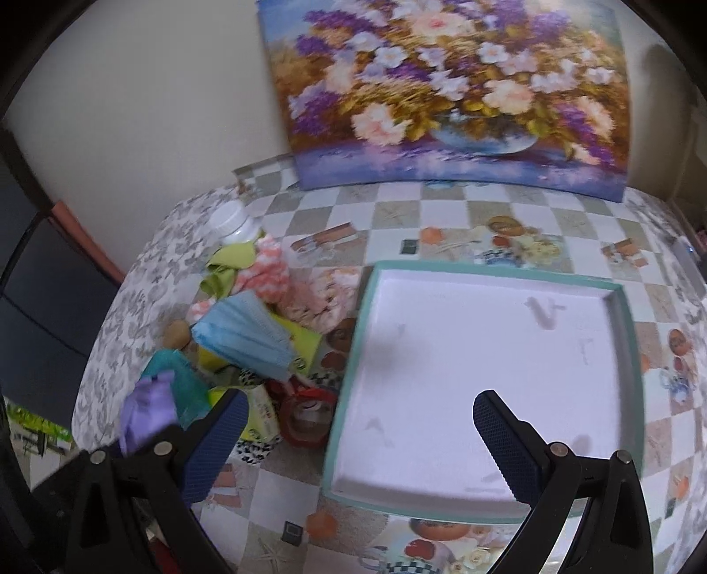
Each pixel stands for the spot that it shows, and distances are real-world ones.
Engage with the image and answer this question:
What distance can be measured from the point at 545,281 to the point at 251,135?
602 mm

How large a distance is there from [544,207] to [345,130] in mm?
324

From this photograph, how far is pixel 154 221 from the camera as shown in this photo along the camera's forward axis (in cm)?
73.9

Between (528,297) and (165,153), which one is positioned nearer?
(528,297)

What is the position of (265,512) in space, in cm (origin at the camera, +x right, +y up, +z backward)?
(-9.0, -19.7, -20.1)

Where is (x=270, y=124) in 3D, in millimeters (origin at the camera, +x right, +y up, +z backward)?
(-183, 388, -444)

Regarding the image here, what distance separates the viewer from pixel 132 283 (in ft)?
1.56

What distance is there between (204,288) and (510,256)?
349mm

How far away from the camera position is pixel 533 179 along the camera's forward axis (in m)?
0.33

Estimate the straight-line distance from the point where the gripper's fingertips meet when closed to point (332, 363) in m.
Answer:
0.14

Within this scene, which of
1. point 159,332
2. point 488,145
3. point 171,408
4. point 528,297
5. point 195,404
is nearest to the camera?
point 171,408

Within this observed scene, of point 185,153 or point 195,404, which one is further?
point 185,153

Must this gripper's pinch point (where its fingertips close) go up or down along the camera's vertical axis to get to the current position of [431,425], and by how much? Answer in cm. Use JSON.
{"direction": "down", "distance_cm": 6.3}

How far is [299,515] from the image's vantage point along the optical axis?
0.640 feet

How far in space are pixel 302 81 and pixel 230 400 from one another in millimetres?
448

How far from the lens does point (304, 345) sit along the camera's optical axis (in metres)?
0.26

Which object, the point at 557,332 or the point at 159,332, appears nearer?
the point at 557,332

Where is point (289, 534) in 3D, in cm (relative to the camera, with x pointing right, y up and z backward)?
(-6.5, -21.0, -18.6)

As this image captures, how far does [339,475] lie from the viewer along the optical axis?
0.21 meters

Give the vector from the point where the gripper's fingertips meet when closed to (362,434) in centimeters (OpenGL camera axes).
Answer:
(0.3, -7.4, -9.5)

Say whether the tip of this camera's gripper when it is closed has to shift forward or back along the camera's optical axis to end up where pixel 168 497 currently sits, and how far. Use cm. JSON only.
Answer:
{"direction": "back", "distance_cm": 8.7}

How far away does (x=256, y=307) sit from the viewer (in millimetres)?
243

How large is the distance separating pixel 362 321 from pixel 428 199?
225 mm

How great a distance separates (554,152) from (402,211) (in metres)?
0.27

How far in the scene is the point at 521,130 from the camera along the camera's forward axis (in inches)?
11.03

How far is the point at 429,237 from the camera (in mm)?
324

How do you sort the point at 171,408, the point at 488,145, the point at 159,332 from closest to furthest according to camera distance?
the point at 171,408 → the point at 488,145 → the point at 159,332
